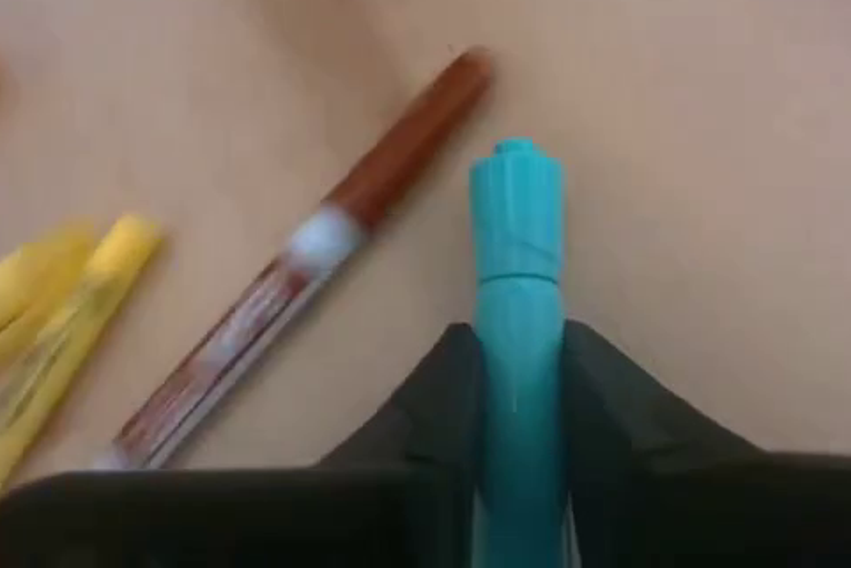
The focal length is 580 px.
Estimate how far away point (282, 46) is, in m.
0.120
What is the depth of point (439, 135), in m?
0.109
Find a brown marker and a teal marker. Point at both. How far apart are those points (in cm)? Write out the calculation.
Brown marker: at (338, 234), depth ≈ 10.4 cm
Teal marker: at (513, 234), depth ≈ 9.6 cm
Difference in the image plane ≈ 3.1 cm
Depth difference = 10.4 - 9.6 = 0.8 cm
Straight-line distance = √(difference in the image plane² + depth difference²) = √(3.1² + 0.8²) = 3.2 cm
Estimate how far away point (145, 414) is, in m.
0.100
